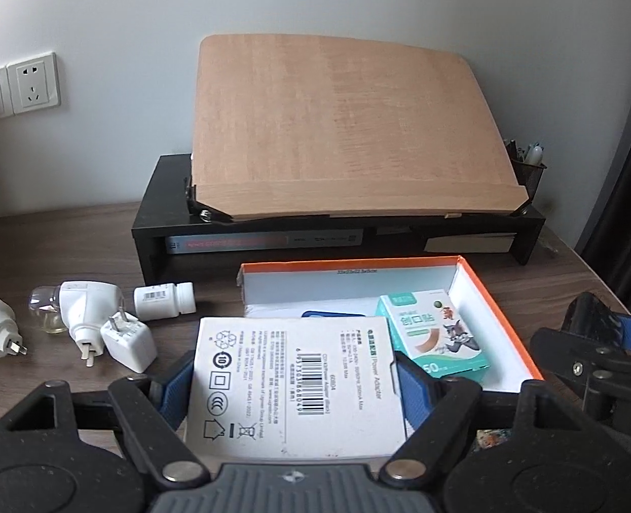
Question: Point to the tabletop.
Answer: (60, 230)

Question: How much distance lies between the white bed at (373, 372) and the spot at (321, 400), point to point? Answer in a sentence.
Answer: There isn't a white bed in this view.

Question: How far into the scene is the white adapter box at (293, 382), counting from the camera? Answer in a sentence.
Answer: From where the picture was taken, the white adapter box at (293, 382) is about 12.1 centimetres away.

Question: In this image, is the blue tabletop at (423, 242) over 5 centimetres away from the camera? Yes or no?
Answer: I can't find the blue tabletop in this picture.

